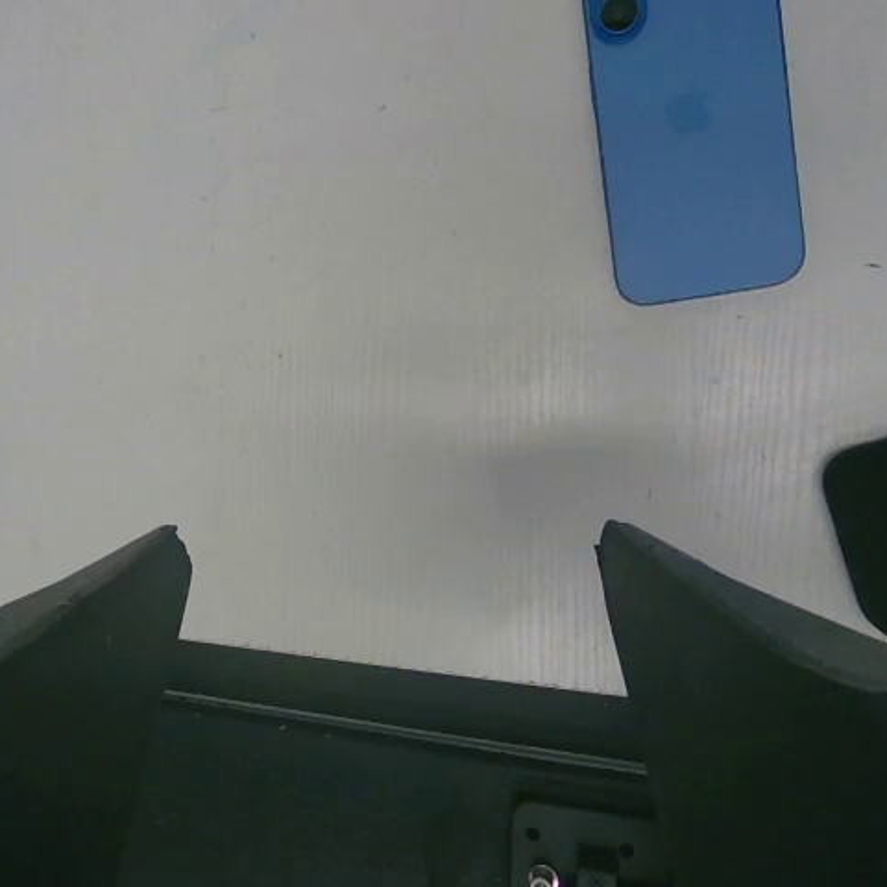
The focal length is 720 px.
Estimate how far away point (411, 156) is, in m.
0.322
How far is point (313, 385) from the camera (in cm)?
34.3
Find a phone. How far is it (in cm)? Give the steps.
Location: (686, 72)
Endpoints: (600, 154), (791, 134)
Apparent size = √((791 − 600)² + (154 − 134)²) = 192 px
True size ≈ 7.1 cm
Depth = focal length × true size ÷ apparent size = 720 × 7.1 ÷ 192 = 26.6 cm
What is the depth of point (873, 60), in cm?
26.7
